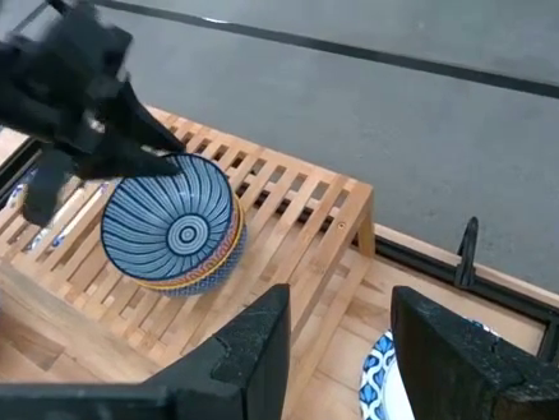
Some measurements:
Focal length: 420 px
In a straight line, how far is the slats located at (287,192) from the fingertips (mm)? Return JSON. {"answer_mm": 363}
